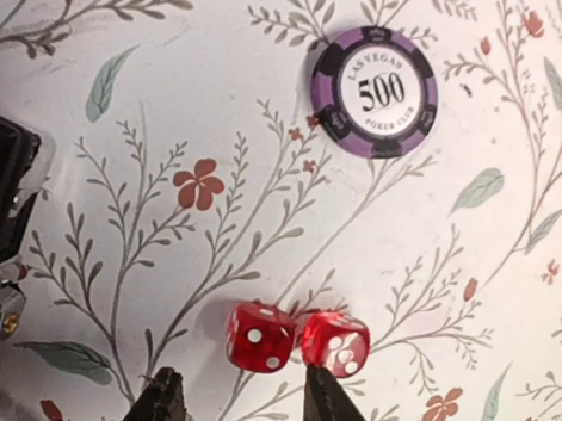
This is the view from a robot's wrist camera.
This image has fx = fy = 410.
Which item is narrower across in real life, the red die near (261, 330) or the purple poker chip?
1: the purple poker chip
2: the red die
2
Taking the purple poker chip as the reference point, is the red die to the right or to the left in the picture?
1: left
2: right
1
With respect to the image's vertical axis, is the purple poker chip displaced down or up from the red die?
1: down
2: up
2
